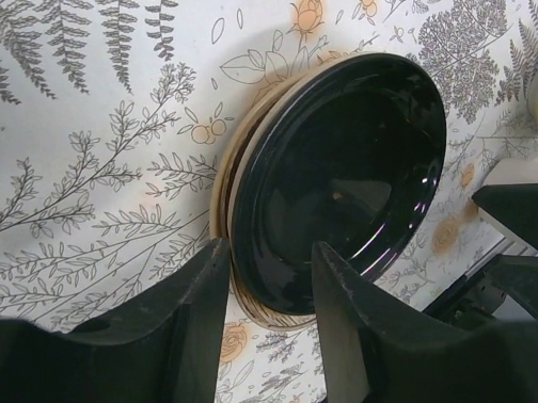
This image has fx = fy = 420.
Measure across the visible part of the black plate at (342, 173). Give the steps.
True size ≈ 14.1 cm
Opposite edges: (256, 296), (422, 69)
Size in the image = √((422 - 256)² + (296 - 69)²) = 281 px
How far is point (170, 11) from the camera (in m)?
0.181
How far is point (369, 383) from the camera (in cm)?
6.2
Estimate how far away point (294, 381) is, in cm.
30.8
